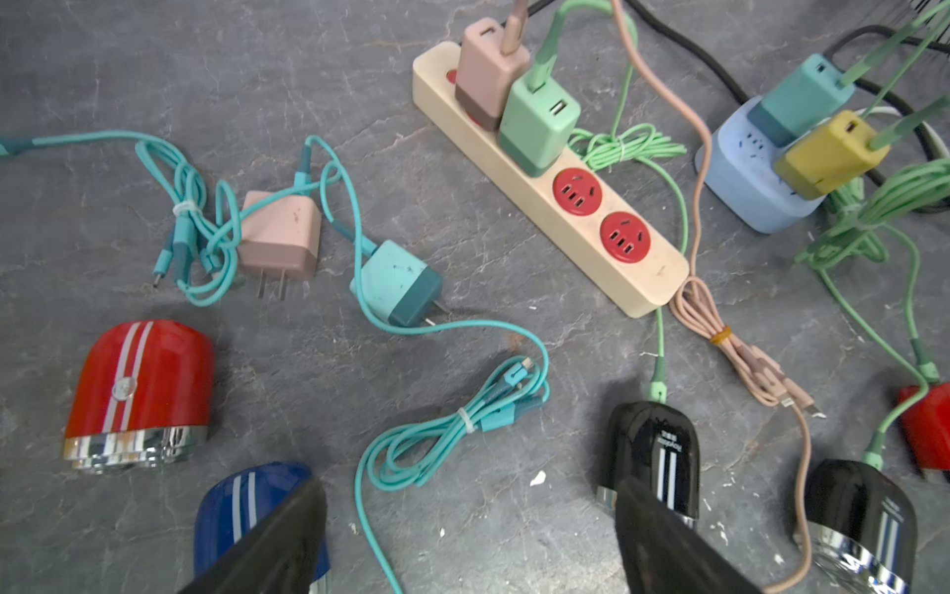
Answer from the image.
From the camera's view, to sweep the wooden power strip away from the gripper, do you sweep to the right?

Yes

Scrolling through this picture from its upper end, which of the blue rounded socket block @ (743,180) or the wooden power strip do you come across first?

The blue rounded socket block

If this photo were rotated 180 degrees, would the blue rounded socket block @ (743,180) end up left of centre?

Yes

